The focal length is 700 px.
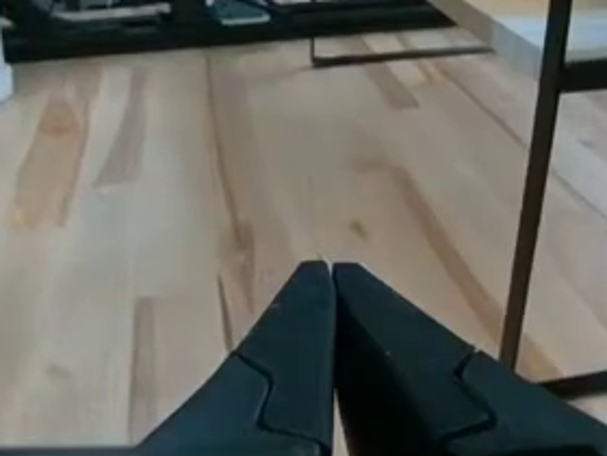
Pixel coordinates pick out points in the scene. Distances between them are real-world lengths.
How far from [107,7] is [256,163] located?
0.327 m

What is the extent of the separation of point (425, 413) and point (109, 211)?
399 mm

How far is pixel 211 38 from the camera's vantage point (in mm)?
707

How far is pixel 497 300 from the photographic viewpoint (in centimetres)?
36.0

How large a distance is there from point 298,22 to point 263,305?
44.3 centimetres

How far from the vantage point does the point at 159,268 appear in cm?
38.7

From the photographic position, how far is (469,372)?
0.071m

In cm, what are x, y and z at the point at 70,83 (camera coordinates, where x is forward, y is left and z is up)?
(63.1, 21.5, 13.3)

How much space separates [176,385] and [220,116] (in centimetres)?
29.4

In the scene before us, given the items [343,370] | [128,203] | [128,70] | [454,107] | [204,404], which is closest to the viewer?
[204,404]

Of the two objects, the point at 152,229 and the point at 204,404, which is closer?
the point at 204,404

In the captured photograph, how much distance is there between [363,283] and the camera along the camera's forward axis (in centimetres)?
9.6

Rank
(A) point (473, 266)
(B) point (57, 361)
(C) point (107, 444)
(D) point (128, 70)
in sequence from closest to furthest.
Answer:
(C) point (107, 444)
(B) point (57, 361)
(A) point (473, 266)
(D) point (128, 70)

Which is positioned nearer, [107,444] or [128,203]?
[107,444]

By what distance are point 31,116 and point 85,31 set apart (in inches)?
6.17

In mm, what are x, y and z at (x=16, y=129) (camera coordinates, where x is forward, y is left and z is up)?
(546, 229, 78)

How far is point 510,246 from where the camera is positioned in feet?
1.310

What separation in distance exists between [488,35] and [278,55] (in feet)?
1.402

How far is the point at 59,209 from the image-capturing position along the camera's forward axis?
441mm

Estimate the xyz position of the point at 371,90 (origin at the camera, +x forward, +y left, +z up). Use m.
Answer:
(0.597, -0.057, 0.118)

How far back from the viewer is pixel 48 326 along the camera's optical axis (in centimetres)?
34.6

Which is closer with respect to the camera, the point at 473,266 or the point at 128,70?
the point at 473,266

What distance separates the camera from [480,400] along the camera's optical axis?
66mm
